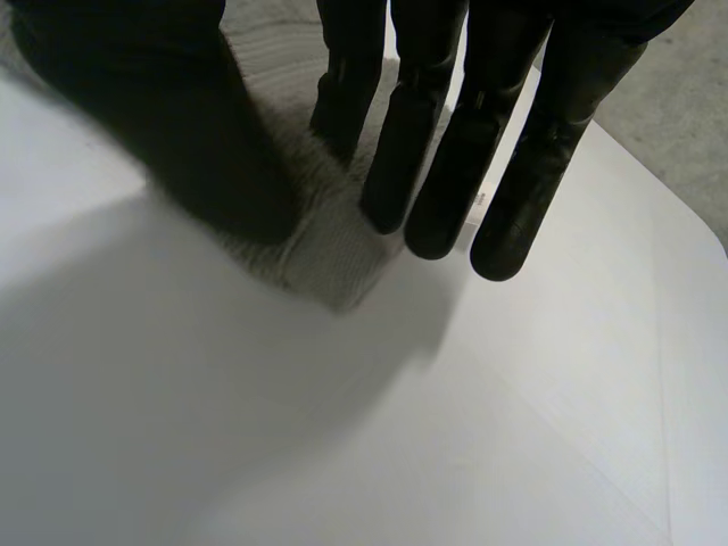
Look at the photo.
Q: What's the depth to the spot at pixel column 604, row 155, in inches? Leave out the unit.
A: 19.3
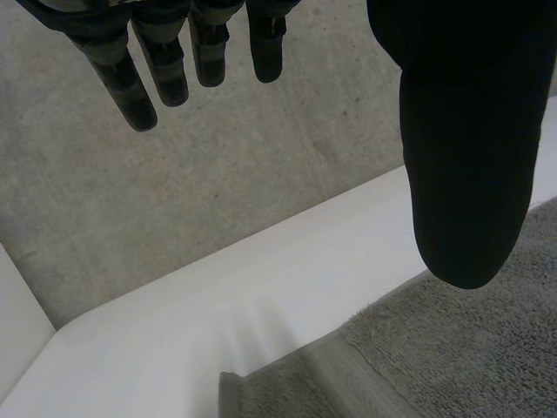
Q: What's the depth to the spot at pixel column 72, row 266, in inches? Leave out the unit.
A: 23.9
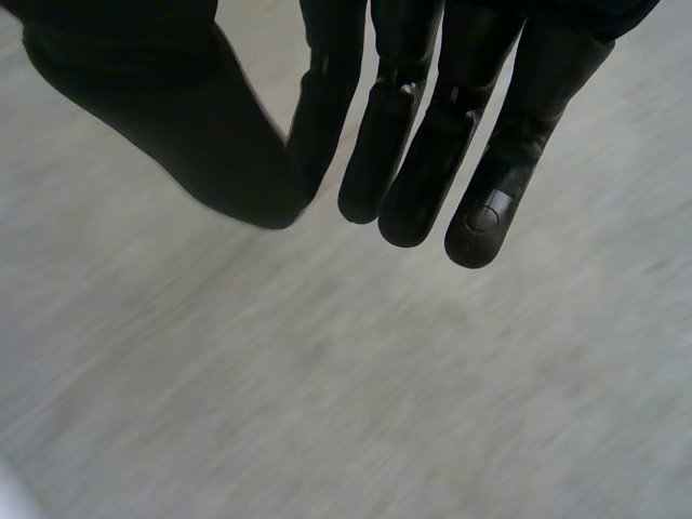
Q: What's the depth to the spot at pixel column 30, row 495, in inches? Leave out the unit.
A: 20.7
